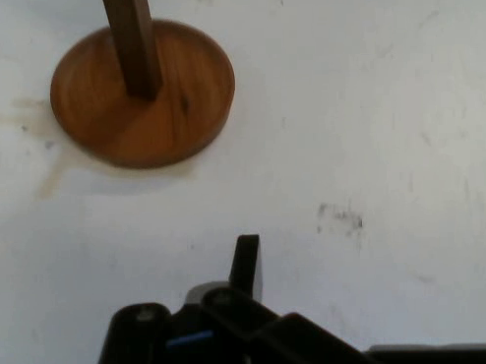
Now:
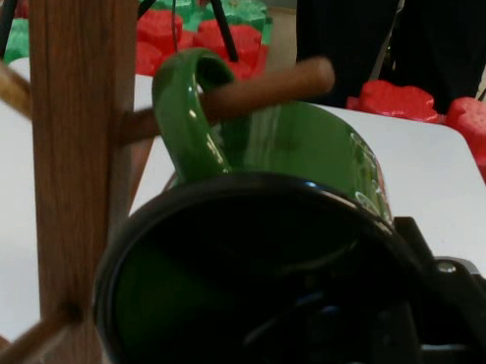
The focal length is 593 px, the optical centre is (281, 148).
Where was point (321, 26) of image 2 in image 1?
out of view
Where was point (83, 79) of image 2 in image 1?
out of view
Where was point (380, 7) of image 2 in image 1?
out of view
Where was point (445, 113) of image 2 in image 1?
out of view
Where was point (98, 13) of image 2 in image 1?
out of view
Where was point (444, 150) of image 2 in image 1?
out of view
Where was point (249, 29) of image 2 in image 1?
out of view
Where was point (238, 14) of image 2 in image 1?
out of view
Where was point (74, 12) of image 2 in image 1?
out of view
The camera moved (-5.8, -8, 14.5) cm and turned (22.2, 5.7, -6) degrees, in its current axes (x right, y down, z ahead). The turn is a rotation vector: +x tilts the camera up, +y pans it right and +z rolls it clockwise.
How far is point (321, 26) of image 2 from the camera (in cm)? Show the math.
In image 1: out of view, so can't triangulate
Depth by eye ~ 100.6 cm
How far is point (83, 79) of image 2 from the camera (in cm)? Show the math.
In image 1: out of view, so can't triangulate
Depth by eye ~ 15.5 cm
